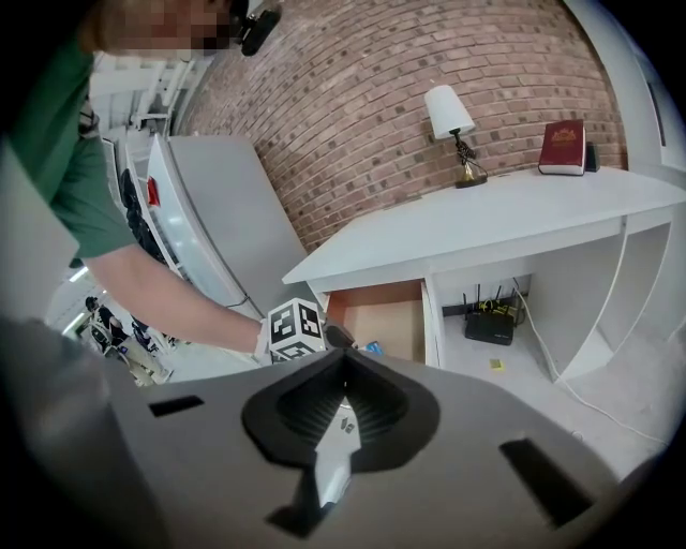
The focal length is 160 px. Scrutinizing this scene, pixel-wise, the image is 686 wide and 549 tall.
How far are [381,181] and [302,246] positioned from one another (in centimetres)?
67.5

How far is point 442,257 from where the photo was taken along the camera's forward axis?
0.278 metres

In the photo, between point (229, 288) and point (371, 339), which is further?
point (229, 288)

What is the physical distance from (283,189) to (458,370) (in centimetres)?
141.4

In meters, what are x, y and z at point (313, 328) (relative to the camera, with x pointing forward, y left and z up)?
(0.240, 0.048, -0.093)

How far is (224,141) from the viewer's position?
60.7cm

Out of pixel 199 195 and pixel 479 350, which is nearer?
pixel 199 195

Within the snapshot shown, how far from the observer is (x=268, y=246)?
797mm

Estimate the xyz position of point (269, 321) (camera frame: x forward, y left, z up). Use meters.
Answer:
(0.245, 0.123, -0.086)

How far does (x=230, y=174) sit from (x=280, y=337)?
86.0 cm

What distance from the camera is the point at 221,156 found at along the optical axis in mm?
597

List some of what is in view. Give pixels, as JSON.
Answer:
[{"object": "lamp", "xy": [451, 113]}, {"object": "red book", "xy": [565, 147]}]

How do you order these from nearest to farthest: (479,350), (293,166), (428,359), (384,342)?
(428,359), (384,342), (479,350), (293,166)

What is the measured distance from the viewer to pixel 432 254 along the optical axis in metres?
0.219

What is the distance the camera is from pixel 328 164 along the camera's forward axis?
0.767m

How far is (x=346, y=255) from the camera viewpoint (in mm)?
373

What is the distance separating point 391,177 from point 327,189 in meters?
0.354

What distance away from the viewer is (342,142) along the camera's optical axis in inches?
26.82
